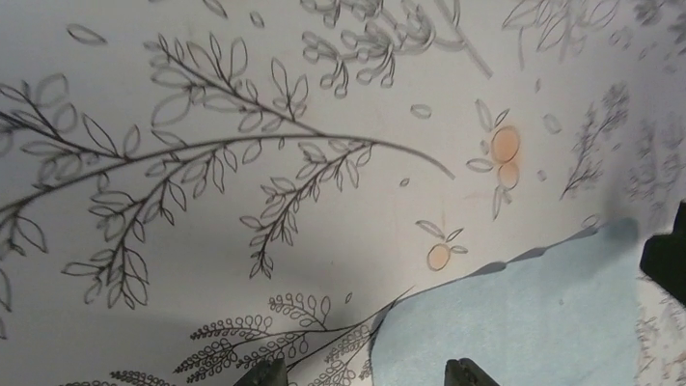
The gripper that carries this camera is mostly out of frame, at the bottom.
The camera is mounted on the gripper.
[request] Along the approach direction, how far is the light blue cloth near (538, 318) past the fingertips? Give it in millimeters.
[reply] 54 mm
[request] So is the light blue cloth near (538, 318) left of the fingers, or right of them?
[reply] right
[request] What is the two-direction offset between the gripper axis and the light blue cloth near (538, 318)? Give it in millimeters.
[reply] 64 mm right, 23 mm down
